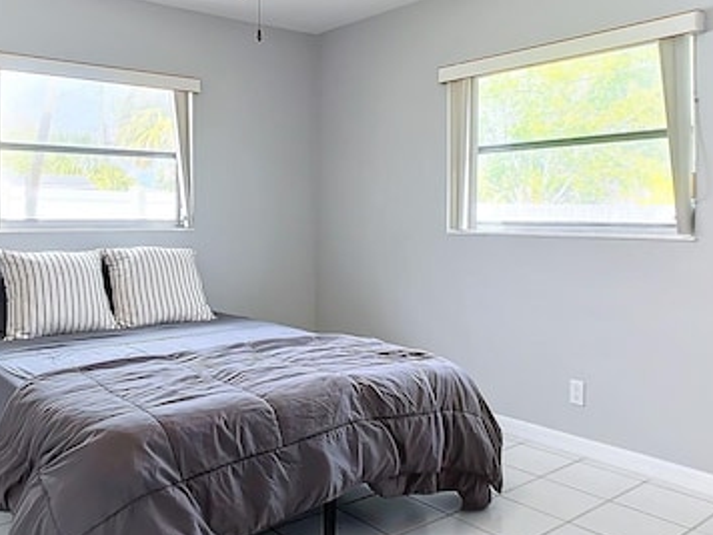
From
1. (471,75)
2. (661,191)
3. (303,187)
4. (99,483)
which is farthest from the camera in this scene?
(303,187)

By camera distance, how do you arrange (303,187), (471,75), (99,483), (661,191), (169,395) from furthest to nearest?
(303,187), (471,75), (661,191), (169,395), (99,483)

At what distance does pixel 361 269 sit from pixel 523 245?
4.21 feet

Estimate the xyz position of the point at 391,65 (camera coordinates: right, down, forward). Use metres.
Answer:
(0.22, -1.33, 4.36)

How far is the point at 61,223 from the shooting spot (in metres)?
3.72

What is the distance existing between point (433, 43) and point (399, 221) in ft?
3.70

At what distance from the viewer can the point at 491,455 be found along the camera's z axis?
2812mm

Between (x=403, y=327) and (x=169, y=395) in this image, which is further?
(x=403, y=327)

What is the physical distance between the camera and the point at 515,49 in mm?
3675

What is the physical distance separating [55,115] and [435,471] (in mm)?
2790

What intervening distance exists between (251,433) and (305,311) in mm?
2893

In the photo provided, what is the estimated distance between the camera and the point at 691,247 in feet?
10.3

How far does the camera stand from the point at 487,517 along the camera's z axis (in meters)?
2.82

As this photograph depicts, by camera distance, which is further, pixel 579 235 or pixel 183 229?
pixel 183 229

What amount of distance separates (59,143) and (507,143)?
256 centimetres

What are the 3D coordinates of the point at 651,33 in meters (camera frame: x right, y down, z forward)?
(1.32, -1.07, 3.14)

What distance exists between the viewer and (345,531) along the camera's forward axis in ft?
8.67

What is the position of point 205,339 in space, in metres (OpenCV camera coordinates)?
(-0.73, 0.34, 3.20)

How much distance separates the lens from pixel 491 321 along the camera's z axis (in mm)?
3931

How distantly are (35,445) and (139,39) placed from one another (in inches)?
109

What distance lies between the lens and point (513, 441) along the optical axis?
376 centimetres

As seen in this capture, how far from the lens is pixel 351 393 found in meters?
2.44
